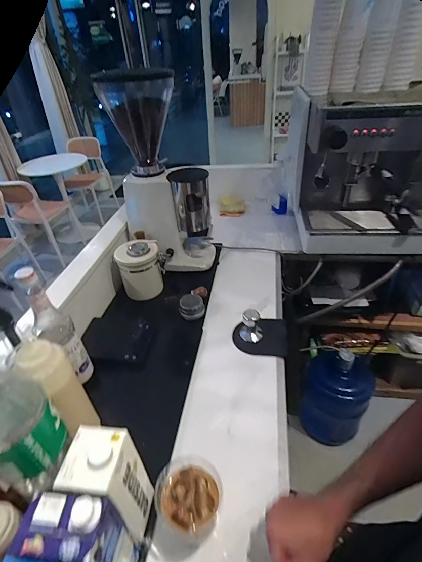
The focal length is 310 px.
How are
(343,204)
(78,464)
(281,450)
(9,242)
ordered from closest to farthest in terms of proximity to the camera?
(78,464) → (281,450) → (343,204) → (9,242)

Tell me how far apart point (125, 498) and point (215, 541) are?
0.589ft

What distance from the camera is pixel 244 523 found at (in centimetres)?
49.9

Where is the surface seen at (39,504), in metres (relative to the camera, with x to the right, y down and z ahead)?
(-0.201, 0.262, 0.370)

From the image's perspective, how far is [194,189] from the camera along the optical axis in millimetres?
899

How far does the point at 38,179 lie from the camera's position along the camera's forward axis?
92.51 inches

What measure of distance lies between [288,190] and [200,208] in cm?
49.2

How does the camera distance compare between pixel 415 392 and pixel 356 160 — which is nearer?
pixel 356 160

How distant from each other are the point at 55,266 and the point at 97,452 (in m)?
2.169

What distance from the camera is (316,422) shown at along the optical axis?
1.235 metres

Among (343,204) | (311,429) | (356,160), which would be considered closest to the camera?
(356,160)

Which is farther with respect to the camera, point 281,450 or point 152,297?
point 152,297

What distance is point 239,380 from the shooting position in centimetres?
69.4

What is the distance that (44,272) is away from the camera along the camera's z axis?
2245 millimetres

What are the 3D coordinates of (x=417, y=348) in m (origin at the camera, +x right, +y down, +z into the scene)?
(0.858, 0.280, 1.306)

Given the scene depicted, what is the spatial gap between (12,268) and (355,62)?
2236 millimetres

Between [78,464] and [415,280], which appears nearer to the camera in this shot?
[78,464]

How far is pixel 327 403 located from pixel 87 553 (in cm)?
102.7

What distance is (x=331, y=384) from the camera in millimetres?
1169

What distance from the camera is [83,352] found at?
0.665 m

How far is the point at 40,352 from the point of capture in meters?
0.491

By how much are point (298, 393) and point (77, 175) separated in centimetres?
240.3

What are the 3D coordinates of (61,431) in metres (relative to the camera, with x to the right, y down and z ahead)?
(-0.218, 0.221, 0.460)
